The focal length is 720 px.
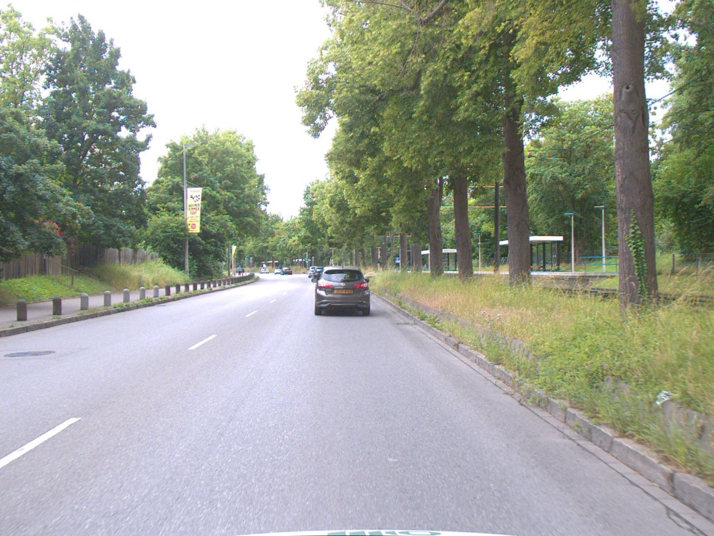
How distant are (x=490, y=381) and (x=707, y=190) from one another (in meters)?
32.1

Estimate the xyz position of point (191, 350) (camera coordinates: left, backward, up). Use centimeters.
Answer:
(294, -1278, -140)

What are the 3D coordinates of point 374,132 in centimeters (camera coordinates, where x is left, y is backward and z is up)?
(-46, -1916, 342)

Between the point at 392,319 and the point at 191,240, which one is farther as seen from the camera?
the point at 191,240

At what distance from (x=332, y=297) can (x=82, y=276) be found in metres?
21.8

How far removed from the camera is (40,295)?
29.3 m

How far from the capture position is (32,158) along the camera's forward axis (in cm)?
2500

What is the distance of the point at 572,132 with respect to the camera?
6057cm

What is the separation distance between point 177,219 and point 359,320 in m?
43.2

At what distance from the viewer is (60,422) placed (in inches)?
276

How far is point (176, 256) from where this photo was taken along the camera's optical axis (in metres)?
60.1

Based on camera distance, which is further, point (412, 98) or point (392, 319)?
point (392, 319)

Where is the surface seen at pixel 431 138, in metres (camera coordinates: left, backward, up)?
(-2.33, -22.46, 3.86)

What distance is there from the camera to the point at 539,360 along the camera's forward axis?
8.93 meters

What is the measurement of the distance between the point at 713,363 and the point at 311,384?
4940 millimetres

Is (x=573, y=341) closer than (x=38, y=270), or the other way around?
(x=573, y=341)

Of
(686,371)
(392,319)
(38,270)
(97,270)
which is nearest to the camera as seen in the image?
(686,371)

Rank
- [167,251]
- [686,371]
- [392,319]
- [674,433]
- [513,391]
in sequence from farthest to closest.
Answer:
[167,251], [392,319], [513,391], [686,371], [674,433]

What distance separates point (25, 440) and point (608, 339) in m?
5.98

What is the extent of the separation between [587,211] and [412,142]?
45.6 metres

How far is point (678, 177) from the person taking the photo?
38.8 m

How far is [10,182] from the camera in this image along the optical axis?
2421 centimetres

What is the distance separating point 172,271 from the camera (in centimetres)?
5328
